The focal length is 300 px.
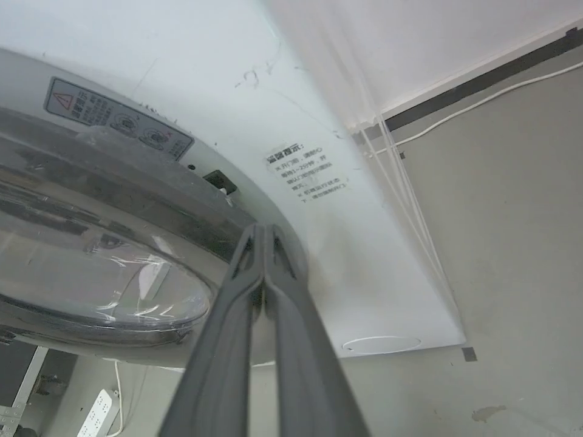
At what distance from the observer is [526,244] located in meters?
0.529

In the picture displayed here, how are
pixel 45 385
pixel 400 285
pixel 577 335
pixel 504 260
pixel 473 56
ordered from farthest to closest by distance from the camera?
pixel 45 385 > pixel 473 56 > pixel 504 260 > pixel 577 335 > pixel 400 285

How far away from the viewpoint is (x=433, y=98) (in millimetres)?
726

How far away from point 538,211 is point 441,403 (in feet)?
1.176

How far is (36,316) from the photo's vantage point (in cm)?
35.2

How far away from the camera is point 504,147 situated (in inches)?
25.15

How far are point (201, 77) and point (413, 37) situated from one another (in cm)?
64.7

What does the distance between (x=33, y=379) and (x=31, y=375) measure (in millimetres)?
15

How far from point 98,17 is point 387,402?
1.959ft

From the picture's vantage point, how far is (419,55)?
645 millimetres

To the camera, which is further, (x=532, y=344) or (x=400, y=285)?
(x=532, y=344)

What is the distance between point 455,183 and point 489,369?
1.164ft

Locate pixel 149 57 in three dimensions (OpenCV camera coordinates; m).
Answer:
(-0.058, -0.065, 0.113)

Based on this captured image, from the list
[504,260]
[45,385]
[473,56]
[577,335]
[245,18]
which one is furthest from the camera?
[45,385]

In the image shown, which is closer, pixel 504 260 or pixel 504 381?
pixel 504 381

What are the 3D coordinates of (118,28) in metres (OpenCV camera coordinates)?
(-0.066, -0.073, 0.104)

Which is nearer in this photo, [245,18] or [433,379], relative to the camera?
[245,18]

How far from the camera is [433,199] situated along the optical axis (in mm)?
660

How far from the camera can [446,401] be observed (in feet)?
1.543

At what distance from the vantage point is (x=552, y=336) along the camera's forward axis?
1.481 ft

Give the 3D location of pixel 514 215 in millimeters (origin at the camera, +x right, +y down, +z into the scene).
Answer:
(390, -6, 563)

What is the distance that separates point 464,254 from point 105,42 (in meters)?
0.617

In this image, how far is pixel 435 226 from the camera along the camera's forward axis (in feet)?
2.056
